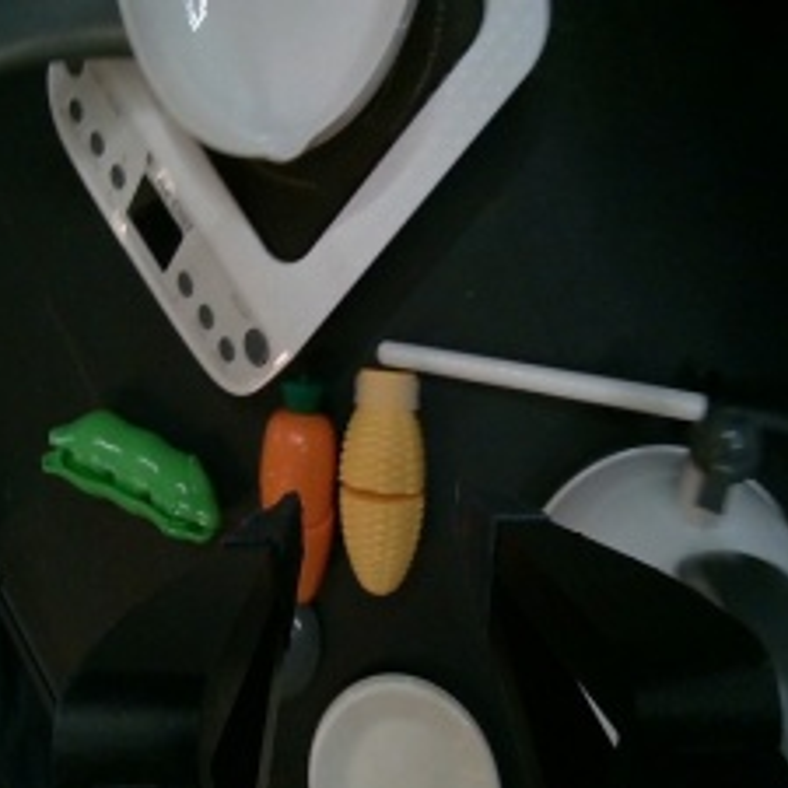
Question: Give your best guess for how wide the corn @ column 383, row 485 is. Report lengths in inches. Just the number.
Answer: 1.5

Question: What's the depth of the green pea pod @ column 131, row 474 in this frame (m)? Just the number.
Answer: 0.291

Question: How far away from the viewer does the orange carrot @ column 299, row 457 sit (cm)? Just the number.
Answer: 25.9

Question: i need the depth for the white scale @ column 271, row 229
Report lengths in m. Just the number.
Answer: 0.267

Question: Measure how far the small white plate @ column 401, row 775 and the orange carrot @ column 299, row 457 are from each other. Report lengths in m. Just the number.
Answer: 0.149

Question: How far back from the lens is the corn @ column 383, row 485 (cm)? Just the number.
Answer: 25.2

